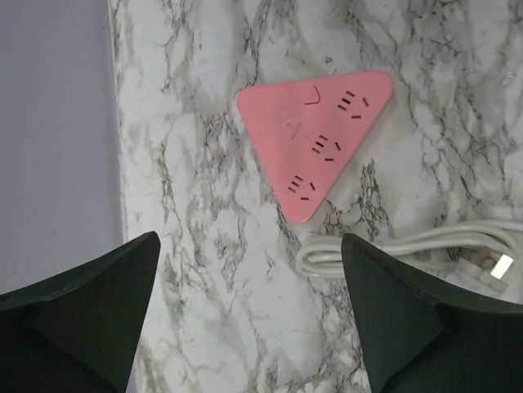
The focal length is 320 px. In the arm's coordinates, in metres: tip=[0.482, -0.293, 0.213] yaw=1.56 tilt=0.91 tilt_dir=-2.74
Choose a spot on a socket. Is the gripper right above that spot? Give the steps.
Socket: at (307, 126)
Going straight down, the gripper lands at: (345, 208)
Gap right in the image ≈ -0.024 m
Gap up in the image ≈ 0.075 m
Image right, in the arm's axes = (cos(yaw), sin(yaw)) = (cos(1.56), sin(1.56)) = (0.011, 1.000)
Image up, in the arm's axes = (-sin(yaw), cos(yaw)) = (-1.000, 0.011)
Move = gap right × image right + gap up × image up = -0.024 × (0.011, 1.000) + 0.075 × (-1.000, 0.011) = (-0.075, -0.023) m
New position = tip + move = (0.482, -0.293) + (-0.075, -0.023) = (0.407, -0.316) m
Length of the move = √((-0.075)² + (-0.023)²) = 0.078 m
Lined up (within 0.02 m)? 0.078 ≥ 0.02, so no
